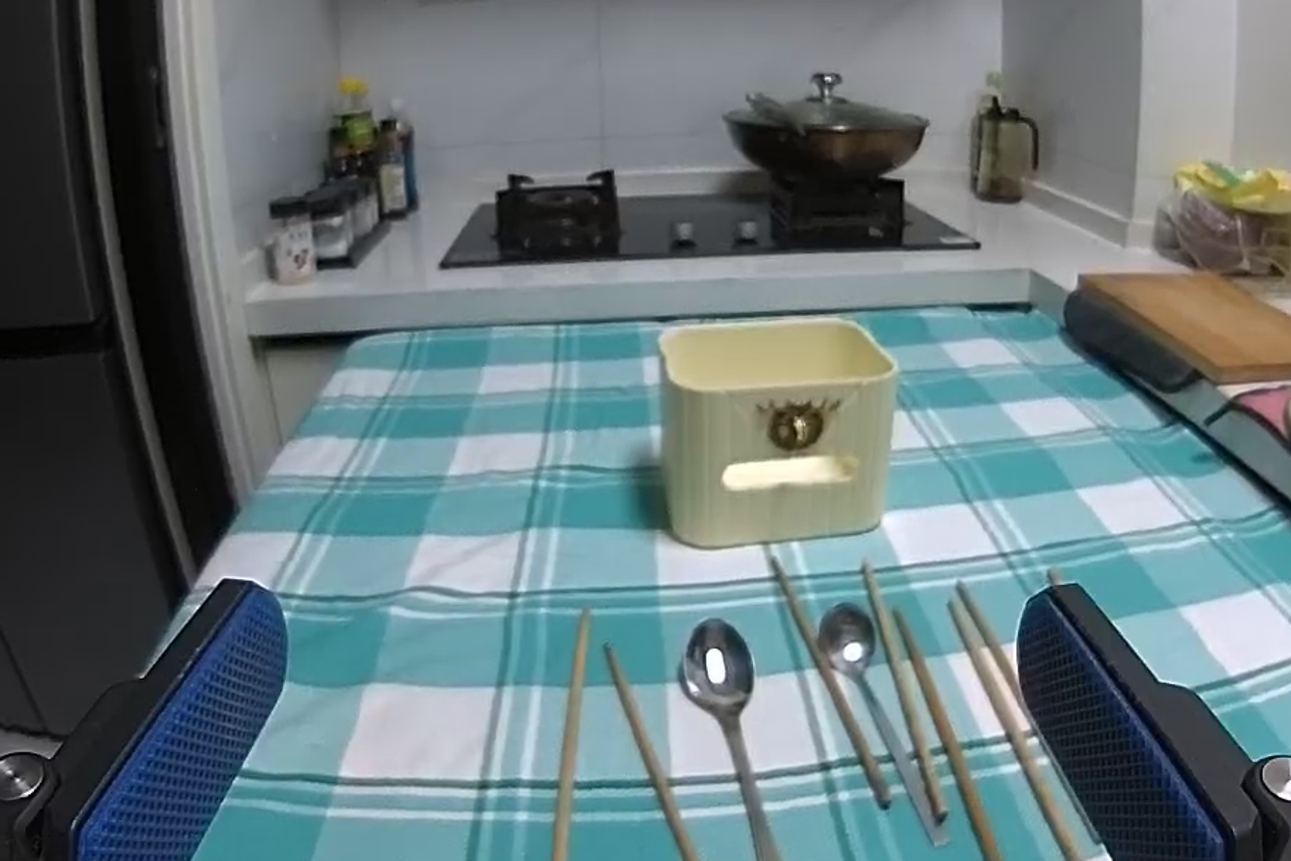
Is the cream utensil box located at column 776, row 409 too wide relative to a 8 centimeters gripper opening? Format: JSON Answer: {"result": true}
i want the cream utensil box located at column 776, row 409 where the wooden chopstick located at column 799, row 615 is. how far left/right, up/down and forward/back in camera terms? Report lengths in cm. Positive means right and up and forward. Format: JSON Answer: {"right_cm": 1.0, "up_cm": -12.8, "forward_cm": -4.9}
